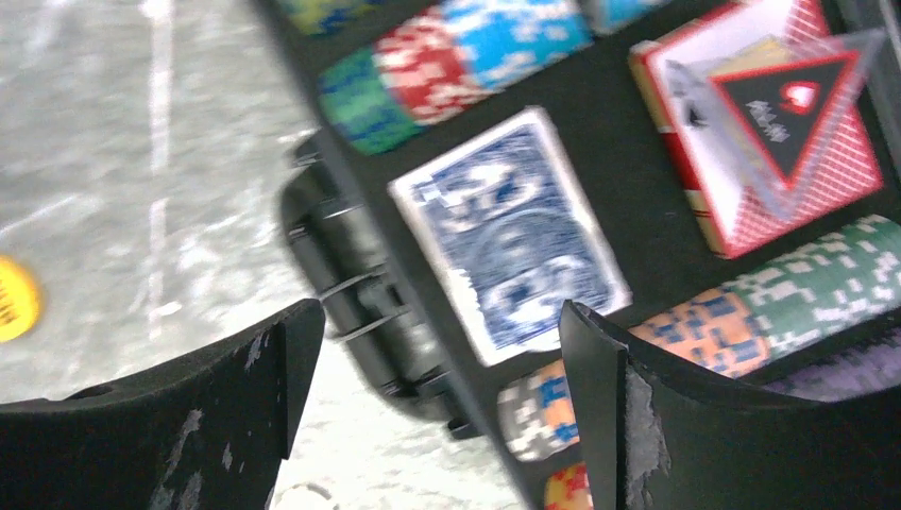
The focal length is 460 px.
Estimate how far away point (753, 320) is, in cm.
18.3
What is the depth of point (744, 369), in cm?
18.7
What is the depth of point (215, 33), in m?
0.234
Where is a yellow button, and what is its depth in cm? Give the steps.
Position in the image: (20, 296)
Opposite edges: (20, 266), (20, 335)
Size in the image = 335 − 266 = 69 px
Physical size ≈ 4.1 cm
Depth = focal length × physical size / size in the image = 460 × 4.1 / 69 = 27.3 cm
